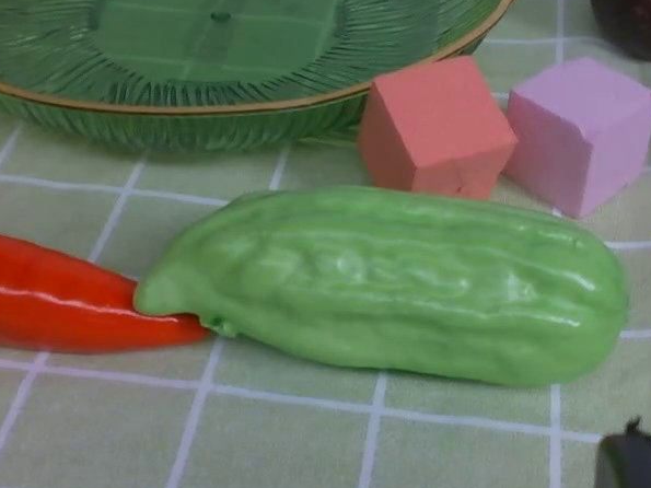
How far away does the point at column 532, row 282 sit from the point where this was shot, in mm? roughly 254mm
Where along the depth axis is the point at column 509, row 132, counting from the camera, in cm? roughly 30.5cm
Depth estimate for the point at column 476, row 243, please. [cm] roughly 25.8cm
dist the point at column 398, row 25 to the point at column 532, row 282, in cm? roughly 18.9cm
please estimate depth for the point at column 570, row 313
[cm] roughly 25.4cm
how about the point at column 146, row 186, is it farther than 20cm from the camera yep
